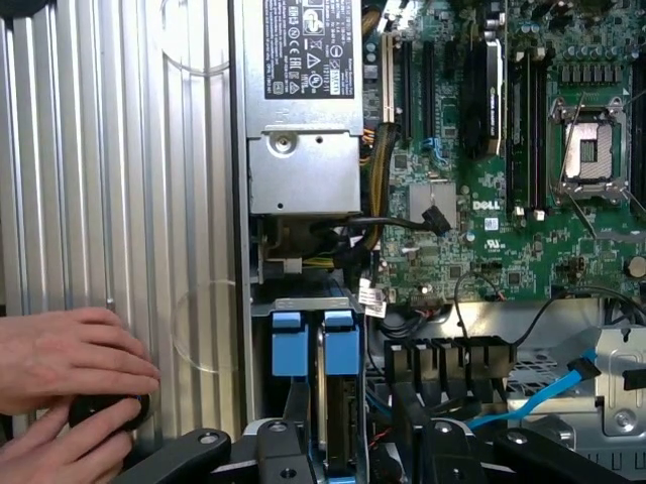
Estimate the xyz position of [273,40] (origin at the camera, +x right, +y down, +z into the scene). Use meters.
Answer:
(-0.027, -0.115, 0.220)

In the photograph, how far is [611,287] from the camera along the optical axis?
39.2cm

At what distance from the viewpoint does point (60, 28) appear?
1.252 feet

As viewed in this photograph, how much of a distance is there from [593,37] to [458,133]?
0.159 metres

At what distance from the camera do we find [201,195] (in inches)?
15.50

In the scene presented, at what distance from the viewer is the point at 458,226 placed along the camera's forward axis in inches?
15.02

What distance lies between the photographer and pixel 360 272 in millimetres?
329

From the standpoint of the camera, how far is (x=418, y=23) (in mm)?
371

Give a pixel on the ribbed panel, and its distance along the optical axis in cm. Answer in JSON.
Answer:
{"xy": [122, 152], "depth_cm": 38.9}

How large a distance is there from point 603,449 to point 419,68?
0.359 meters

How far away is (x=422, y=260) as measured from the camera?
0.381 meters

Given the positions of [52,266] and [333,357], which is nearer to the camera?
[333,357]

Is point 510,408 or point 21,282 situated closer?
point 510,408

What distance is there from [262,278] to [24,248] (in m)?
0.292

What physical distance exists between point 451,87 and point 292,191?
23.7cm

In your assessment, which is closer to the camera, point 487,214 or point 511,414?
point 511,414

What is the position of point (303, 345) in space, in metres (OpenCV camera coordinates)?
(-0.011, 0.060, 0.241)

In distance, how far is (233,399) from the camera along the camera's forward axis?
404 mm
